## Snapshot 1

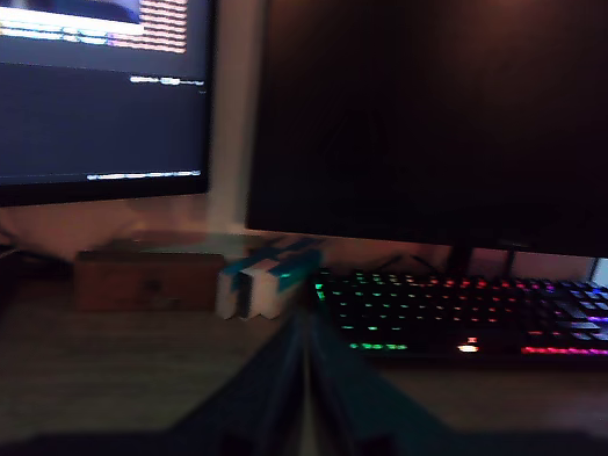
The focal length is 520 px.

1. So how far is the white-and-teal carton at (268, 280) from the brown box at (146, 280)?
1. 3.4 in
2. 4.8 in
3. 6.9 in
2
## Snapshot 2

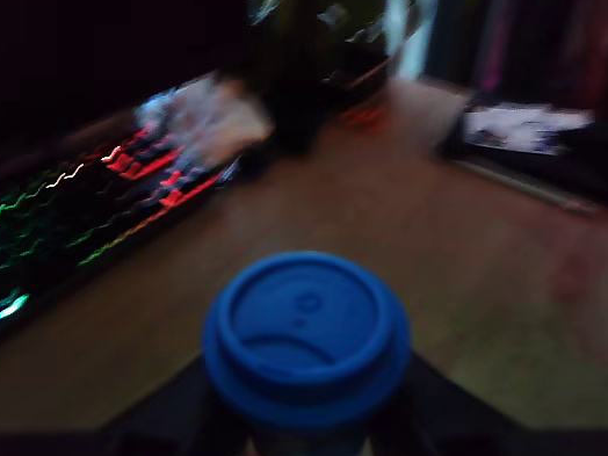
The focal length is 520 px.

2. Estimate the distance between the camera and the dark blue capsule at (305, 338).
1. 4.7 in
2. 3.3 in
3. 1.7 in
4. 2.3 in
2
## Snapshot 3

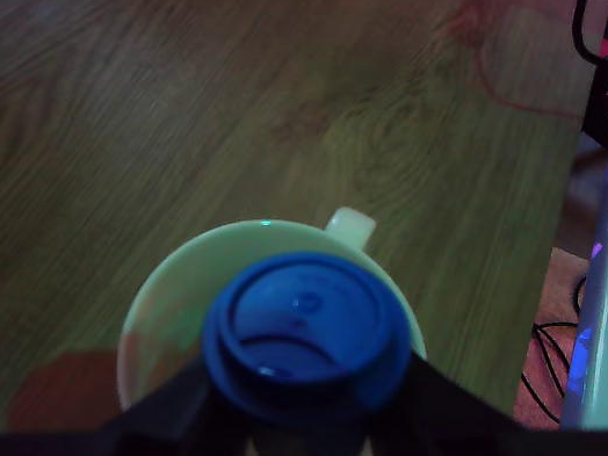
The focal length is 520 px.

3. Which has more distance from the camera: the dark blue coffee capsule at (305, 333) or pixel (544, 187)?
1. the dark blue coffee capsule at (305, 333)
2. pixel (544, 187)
2
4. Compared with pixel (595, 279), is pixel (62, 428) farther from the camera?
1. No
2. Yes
1
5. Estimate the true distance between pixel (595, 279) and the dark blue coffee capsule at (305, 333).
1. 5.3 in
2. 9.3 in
2
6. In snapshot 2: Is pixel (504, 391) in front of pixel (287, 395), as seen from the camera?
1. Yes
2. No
2
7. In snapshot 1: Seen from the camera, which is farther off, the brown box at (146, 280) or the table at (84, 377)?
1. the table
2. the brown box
2
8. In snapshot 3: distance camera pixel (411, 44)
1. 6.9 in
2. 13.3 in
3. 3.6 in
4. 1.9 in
2
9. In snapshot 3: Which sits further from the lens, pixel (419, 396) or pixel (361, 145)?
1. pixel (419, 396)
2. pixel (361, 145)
2
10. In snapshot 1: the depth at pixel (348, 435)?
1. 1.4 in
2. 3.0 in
2
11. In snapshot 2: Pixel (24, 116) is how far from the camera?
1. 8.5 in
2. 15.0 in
2
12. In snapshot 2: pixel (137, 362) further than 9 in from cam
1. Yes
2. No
1
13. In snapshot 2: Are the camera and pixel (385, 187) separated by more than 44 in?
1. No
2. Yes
1
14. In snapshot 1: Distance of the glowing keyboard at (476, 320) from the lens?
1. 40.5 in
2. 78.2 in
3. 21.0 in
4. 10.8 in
3
